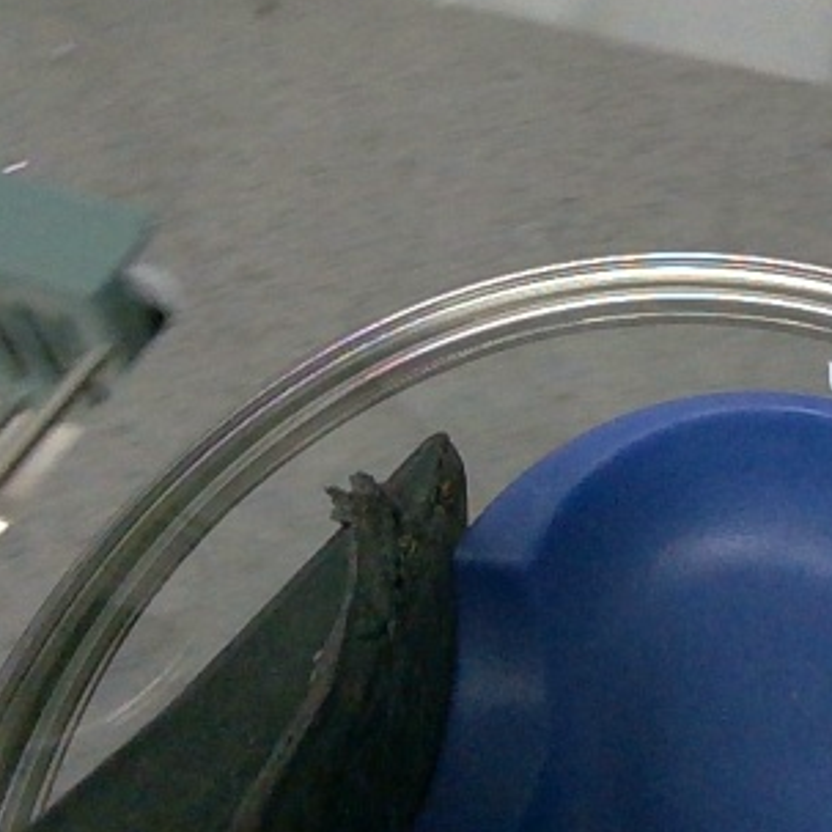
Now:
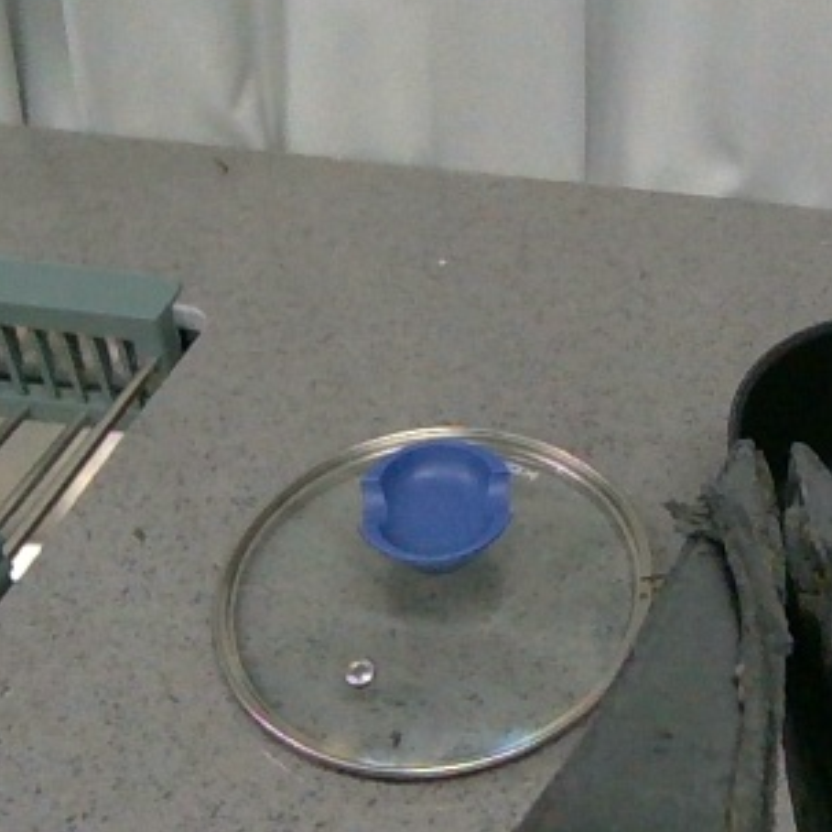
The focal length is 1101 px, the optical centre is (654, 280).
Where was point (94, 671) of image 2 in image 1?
out of view
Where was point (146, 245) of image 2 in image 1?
[117, 137]
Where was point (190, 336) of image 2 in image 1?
[157, 318]
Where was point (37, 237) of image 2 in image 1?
out of view
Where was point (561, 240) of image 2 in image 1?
[795, 199]
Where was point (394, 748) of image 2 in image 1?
out of view
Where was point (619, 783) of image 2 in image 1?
on the gripper
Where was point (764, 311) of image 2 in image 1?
out of view
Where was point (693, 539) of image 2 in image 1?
on the gripper
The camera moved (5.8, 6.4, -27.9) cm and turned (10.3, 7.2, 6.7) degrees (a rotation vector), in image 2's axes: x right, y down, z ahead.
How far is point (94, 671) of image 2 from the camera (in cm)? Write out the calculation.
In image 1: out of view, so can't triangulate
Depth by eye ≈ 40.4 cm
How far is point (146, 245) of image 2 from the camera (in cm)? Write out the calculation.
In image 1: (117, 137)
Lens distortion: small
With the camera's turn undone = (117, 137) rotated by (-10.3, -7.2, -6.7) degrees = (-67, 409)
Parallax in x = -67 − 146 = -213 px
Pixels from centre = -67 − 654 = -721 px
Depth = (focal length × move right − pixels from centre × move ahead) ÷ parallax = (1101 × 5.8 − (-721) × (-27.9)) ÷ (-213) = (6385.8 − 20115.9) ÷ (-213) = -13730.1 ÷ (-213) = 64.5 cm
